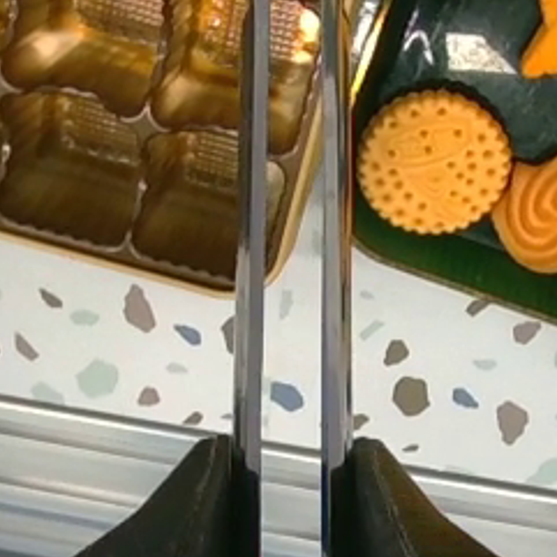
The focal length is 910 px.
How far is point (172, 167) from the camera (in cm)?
30.3
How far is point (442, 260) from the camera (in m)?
0.306
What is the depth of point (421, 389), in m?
0.355
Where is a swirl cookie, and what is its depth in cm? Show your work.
Location: (551, 216)
Opposite edges: (547, 274), (555, 156)
Size in pixels = sqrt((555 - 547)^2 + (274 - 156)^2) = 118 px
Real size ≈ 3.9 cm
Depth = focal length * real size / size in pixels = 910 * 3.9 / 118 = 30.1 cm
